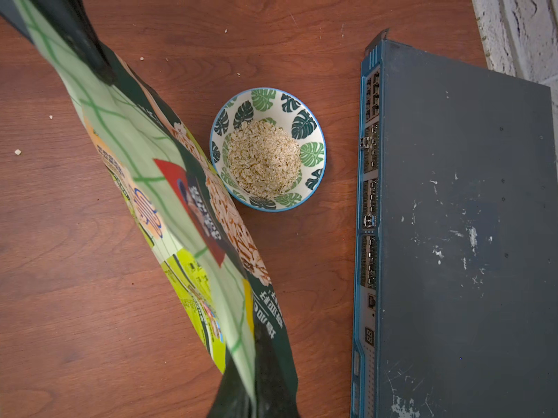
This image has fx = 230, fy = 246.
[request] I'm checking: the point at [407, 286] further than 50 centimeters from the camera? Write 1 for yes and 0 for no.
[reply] 0
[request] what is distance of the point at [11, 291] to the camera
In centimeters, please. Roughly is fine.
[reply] 21 centimeters from the camera.
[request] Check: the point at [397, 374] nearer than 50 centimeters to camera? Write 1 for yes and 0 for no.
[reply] 1
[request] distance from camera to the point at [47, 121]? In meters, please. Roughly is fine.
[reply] Maybe 0.23 meters.
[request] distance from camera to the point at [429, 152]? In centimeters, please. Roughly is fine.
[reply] 32 centimeters.
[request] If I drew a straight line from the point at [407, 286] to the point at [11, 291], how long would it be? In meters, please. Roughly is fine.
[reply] Approximately 0.42 meters.
